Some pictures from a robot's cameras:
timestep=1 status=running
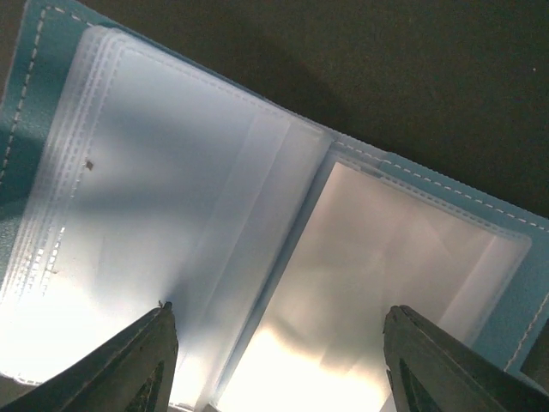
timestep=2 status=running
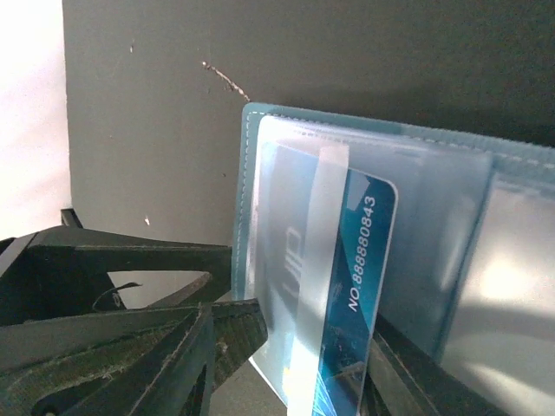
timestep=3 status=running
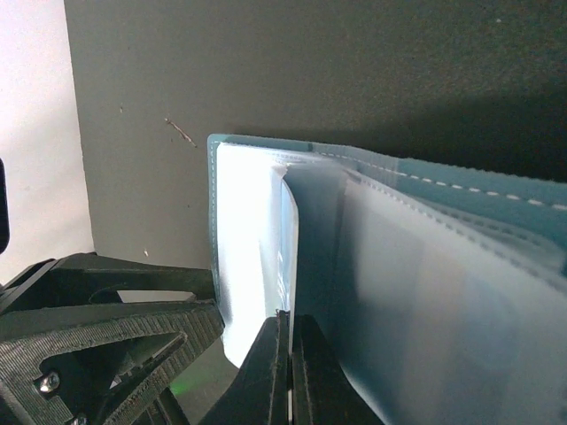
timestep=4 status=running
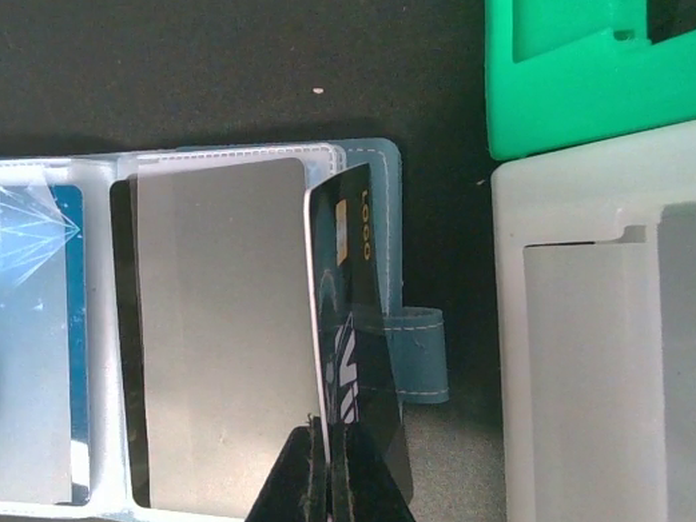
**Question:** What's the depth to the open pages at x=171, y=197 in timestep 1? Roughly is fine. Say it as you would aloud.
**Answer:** Nine centimetres

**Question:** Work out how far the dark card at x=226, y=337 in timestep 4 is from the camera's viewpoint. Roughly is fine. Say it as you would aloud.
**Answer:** Twelve centimetres

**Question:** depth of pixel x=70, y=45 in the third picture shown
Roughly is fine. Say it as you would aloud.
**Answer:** Forty centimetres

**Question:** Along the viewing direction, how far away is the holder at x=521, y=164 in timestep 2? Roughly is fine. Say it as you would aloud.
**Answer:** Seven centimetres

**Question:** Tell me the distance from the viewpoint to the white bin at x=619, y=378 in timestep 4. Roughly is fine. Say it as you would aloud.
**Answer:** Eight centimetres

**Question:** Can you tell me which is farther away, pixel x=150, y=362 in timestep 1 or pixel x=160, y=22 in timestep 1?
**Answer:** Pixel x=160, y=22 in timestep 1

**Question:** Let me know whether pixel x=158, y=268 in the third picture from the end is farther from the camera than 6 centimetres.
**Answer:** Yes

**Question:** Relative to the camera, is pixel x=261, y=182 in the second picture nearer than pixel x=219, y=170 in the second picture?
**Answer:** Yes

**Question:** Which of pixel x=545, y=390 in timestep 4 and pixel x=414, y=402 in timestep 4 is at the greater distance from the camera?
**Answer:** Pixel x=414, y=402 in timestep 4

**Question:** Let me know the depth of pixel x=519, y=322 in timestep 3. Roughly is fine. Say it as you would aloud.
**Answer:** Five centimetres

